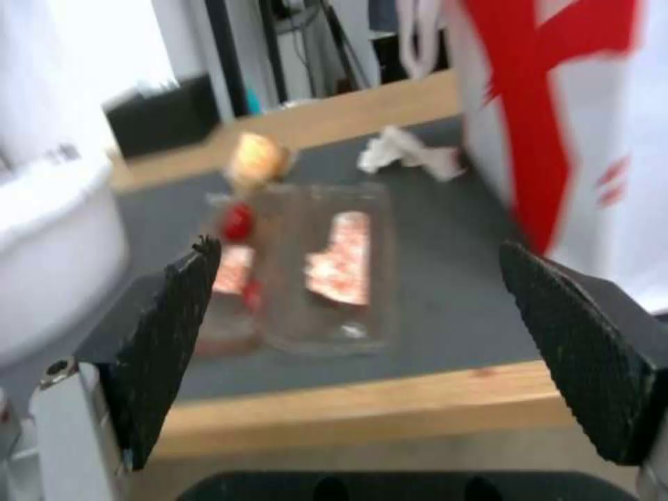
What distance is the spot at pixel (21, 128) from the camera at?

87.6 cm

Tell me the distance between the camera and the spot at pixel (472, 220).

34.4 cm

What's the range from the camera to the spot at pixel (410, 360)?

24.6 cm

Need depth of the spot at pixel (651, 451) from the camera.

7.0 cm

